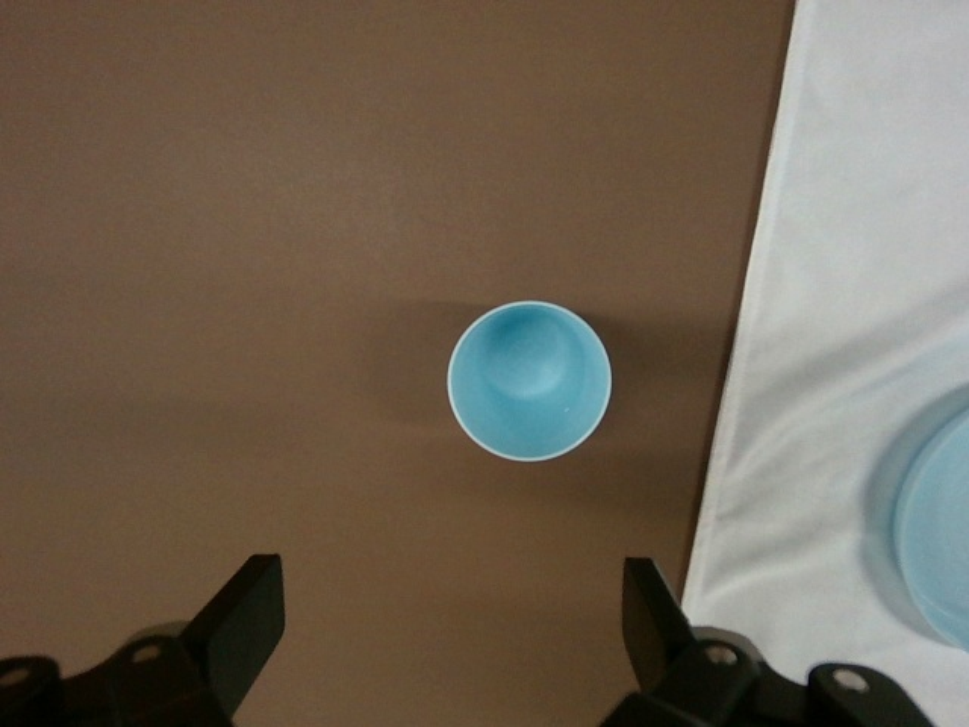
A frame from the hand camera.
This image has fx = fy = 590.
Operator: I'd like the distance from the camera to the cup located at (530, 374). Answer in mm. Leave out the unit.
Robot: 359
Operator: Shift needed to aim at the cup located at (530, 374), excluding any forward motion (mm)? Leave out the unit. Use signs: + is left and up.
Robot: [-35, 42]
